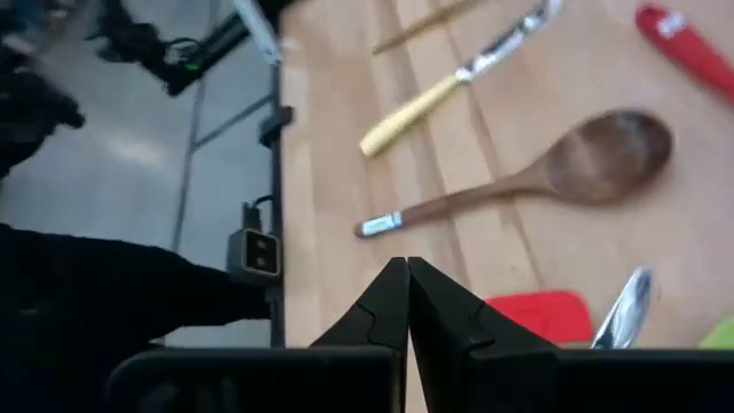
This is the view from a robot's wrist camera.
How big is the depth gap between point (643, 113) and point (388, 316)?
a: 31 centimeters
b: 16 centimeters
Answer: b
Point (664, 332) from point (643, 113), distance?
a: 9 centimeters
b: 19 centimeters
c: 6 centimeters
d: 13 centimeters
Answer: d
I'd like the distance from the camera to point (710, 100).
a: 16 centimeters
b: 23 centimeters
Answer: b
